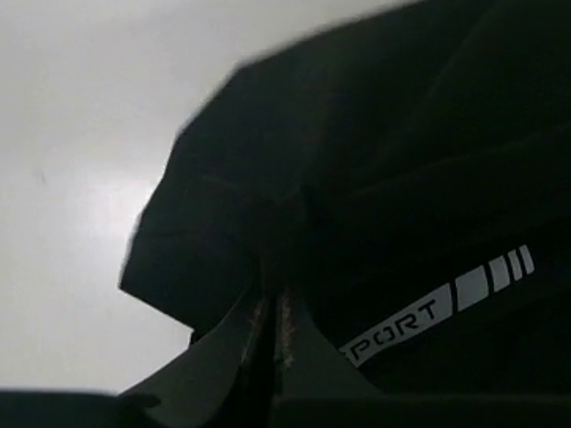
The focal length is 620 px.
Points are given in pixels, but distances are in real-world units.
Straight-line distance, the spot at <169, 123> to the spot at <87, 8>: 75 millimeters.
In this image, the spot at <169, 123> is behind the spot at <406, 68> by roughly 48 millimeters.
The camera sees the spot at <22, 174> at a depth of 341 millimeters.
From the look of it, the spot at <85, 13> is 329 millimeters from the camera.
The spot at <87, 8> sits 329 millimeters from the camera.
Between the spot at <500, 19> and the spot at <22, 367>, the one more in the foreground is the spot at <500, 19>.
